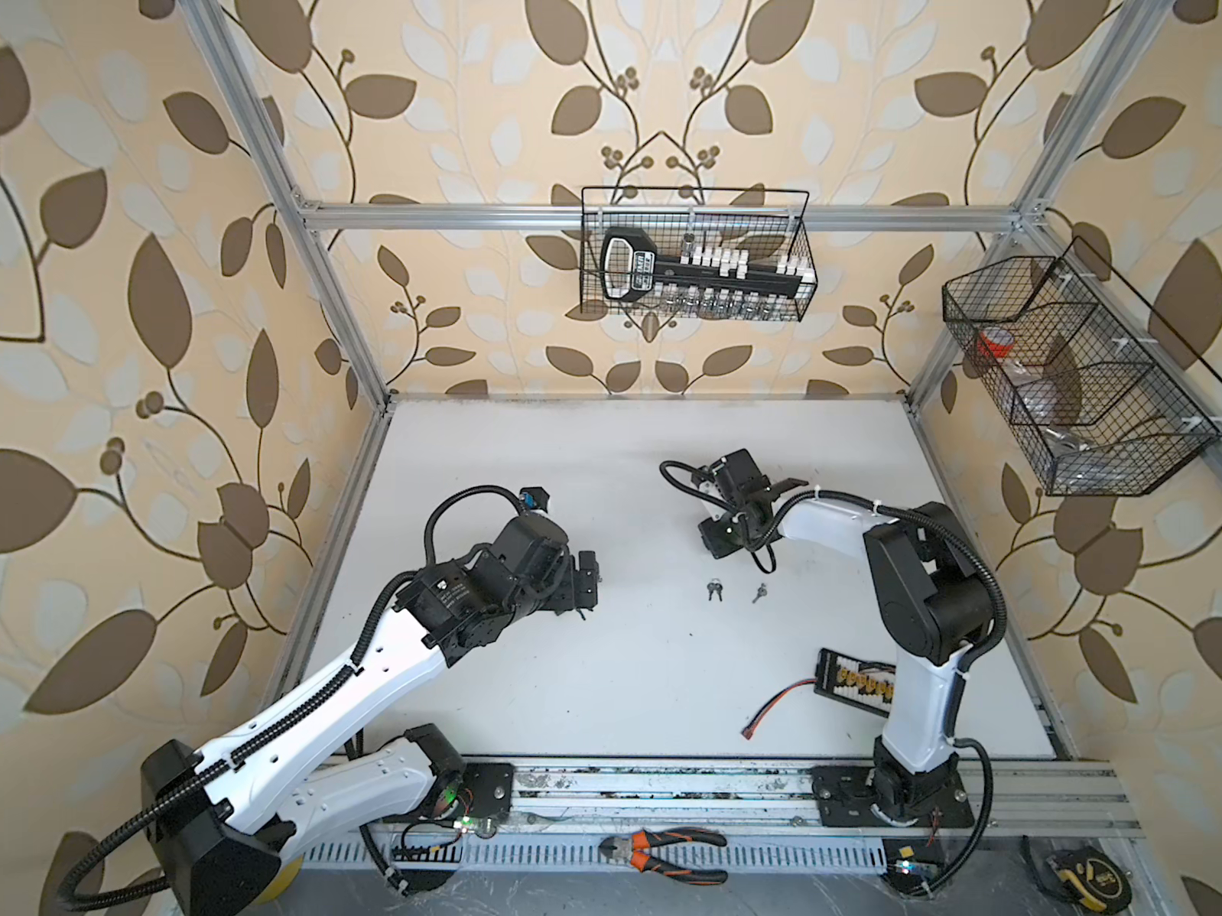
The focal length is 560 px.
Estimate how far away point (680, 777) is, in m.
0.773
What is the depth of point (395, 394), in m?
1.281
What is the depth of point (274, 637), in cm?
91.9
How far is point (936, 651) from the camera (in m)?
0.519
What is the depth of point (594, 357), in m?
1.190
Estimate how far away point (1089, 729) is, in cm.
81.9
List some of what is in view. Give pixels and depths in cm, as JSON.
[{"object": "aluminium base rail", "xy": [758, 814], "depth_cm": 74.1}, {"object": "red black wire", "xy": [749, 732], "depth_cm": 80.4}, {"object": "socket set black holder", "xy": [716, 274], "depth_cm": 84.6}, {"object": "black connector board", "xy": [859, 683], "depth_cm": 82.8}]
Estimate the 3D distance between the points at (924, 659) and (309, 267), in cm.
108.7
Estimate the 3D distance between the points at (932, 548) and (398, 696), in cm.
53.2
